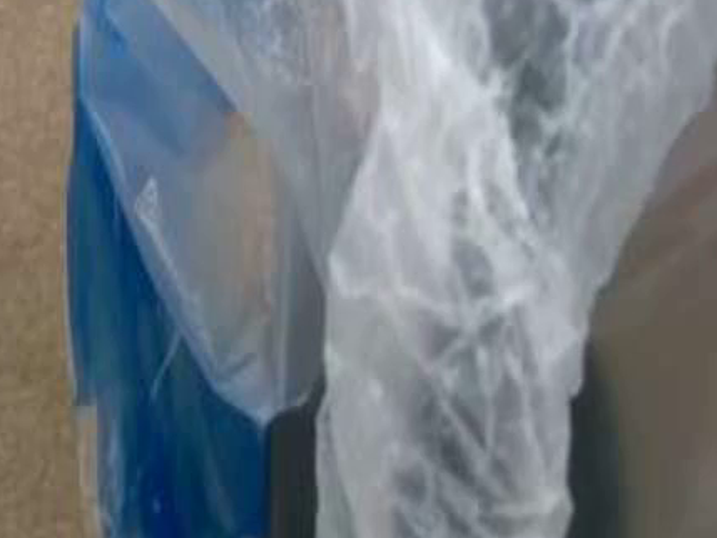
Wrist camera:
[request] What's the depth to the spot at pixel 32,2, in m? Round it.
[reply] Maybe 0.54 m.
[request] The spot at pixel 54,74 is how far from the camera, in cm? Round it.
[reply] That's 52 cm.
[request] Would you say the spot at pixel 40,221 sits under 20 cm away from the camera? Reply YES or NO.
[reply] NO
